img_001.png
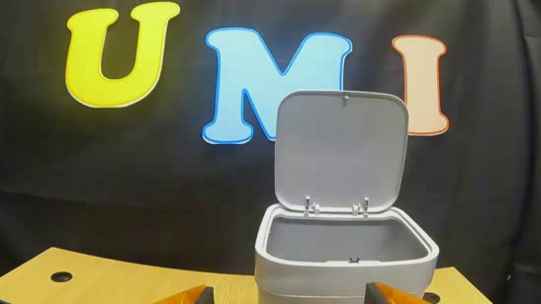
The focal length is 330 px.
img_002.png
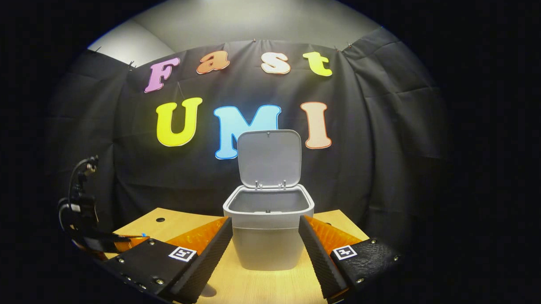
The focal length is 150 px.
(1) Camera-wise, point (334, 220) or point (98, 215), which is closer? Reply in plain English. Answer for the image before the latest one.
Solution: I'd say point (334, 220).
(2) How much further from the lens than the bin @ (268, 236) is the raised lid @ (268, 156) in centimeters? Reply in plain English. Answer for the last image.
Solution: Around 18.6 centimeters, I think.
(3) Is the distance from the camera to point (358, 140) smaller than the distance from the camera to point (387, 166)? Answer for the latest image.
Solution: No.
